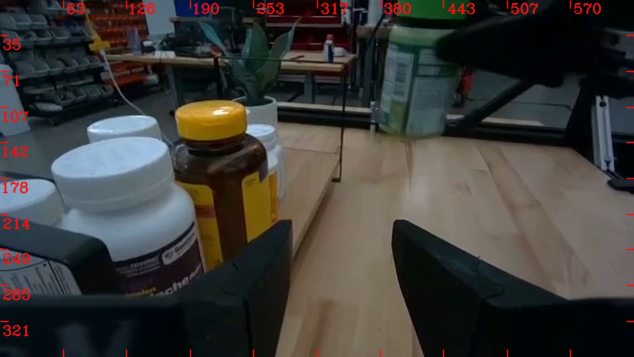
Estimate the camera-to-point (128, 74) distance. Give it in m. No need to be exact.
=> In camera coordinates, point (128, 74) has a depth of 4.25 m.
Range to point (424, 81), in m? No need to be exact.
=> In this image, the depth of point (424, 81) is roughly 0.20 m.
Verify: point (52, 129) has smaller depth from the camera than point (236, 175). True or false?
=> False.
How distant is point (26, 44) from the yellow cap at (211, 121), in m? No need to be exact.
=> The direct distance between the yellow cap at (211, 121) and point (26, 44) works out to 4.69 m.
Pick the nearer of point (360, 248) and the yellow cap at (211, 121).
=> Of point (360, 248) and the yellow cap at (211, 121), the camera is closer to the yellow cap at (211, 121).
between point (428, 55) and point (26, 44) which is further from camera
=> Out of point (428, 55) and point (26, 44), the one further from the camera is point (26, 44).
